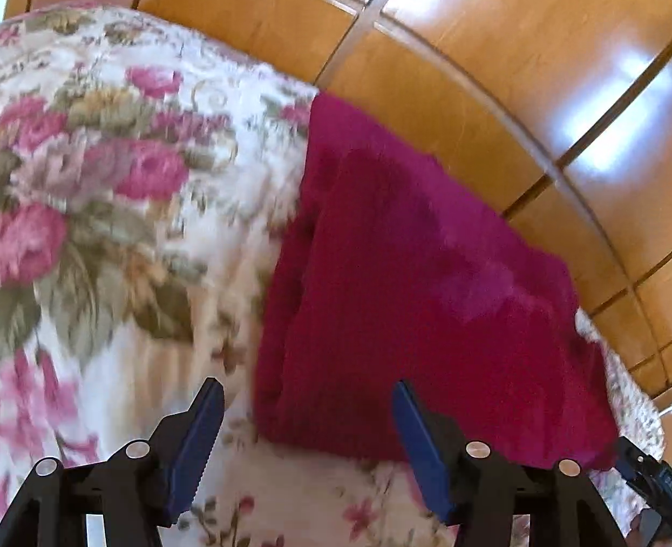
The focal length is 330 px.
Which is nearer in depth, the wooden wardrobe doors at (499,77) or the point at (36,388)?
the point at (36,388)

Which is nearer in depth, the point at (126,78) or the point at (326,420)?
the point at (326,420)

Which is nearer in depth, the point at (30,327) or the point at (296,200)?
the point at (30,327)

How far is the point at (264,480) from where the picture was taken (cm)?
10.7 centimetres

